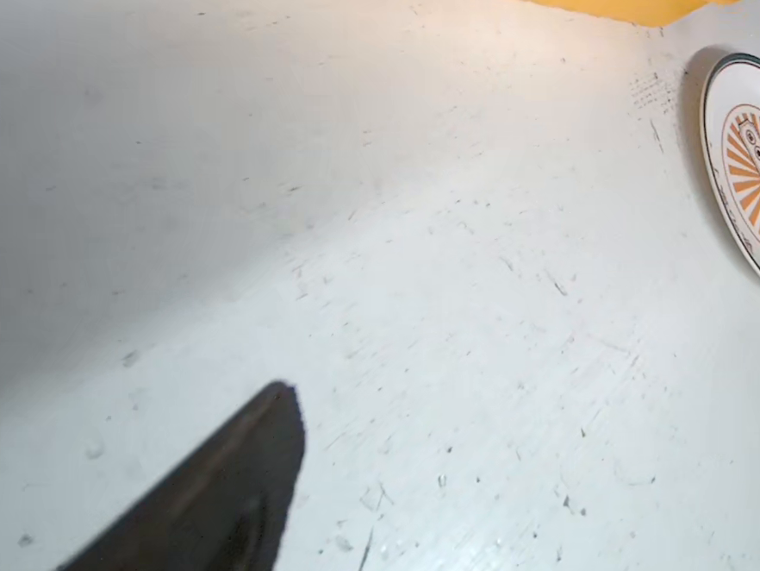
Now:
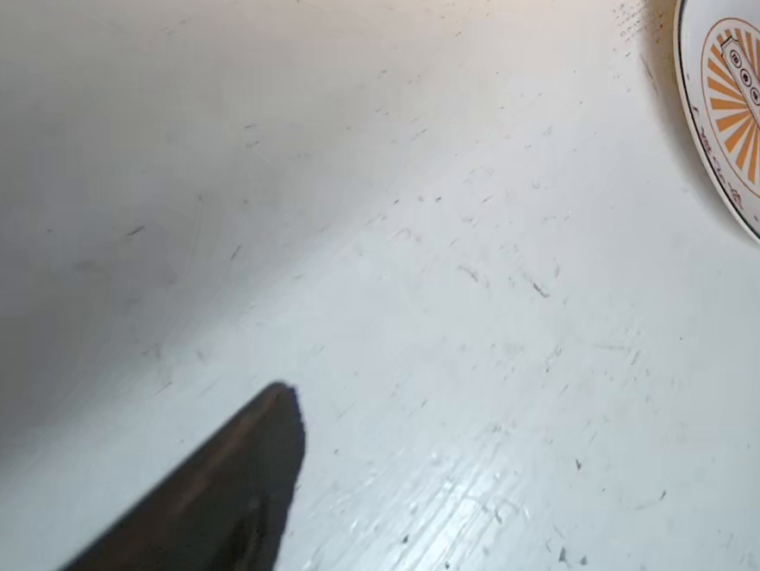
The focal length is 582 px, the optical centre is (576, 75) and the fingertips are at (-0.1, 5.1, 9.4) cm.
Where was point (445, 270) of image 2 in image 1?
[489, 258]
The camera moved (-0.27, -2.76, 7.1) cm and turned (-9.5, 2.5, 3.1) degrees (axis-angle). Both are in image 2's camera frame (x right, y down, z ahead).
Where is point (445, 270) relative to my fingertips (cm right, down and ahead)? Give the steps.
Same point in image 1: (489, 258)
Lens distortion: small
With the camera's turn undone = (489, 258) rotated by (9.5, -2.5, -3.1) degrees = (474, 162)
Shift in y = 162 - 270 = -108 px
Pixels from centre = 162 - 75 = 87 px
Depth = (focal length * move down - pixels from centre * move ahead) / shift = (582 * (-2.76) - 87 * 7.1) / (-108) = (-1606.32 - 617.7) / (-108) = -2224.02 / (-108) = 20.6 cm
Right of the camera: about -4.7 cm
Down from the camera: about 6.5 cm
Offset = (right, down, depth) - fingertips = (-4.7, 6.5, 20.6) - (-0.1, 5.1, 9.4) = (-4.6, 1.4, 11.2) cm
Between the fingers? no
